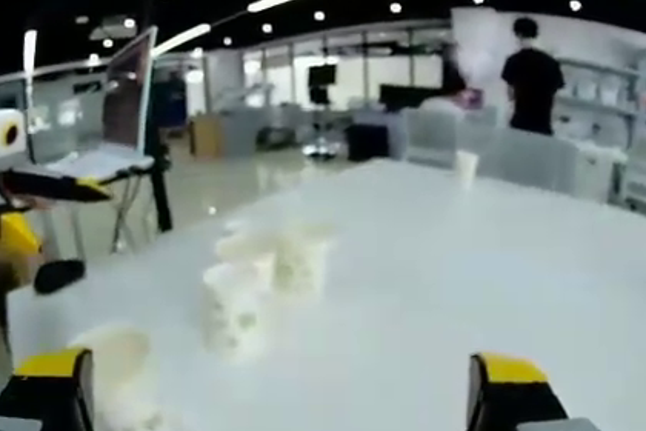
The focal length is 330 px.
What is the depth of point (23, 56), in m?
3.89
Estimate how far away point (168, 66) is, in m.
5.09
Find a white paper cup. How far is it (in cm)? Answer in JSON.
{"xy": [236, 299], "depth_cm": 28.7}
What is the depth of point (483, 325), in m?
0.31
